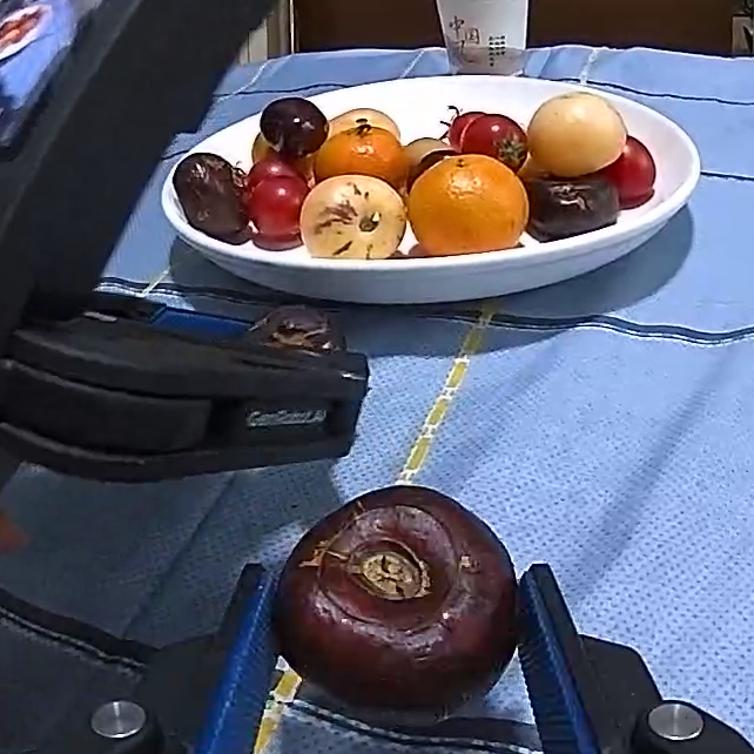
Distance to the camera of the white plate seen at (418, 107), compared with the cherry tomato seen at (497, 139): farther.
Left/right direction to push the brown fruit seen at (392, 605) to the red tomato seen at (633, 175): right.
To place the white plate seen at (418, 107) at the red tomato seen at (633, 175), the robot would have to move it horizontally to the right in the image.
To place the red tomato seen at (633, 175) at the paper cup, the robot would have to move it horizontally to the left in the image.
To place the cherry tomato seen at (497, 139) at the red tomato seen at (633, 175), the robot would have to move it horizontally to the right in the image.
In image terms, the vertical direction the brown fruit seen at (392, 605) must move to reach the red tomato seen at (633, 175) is up.
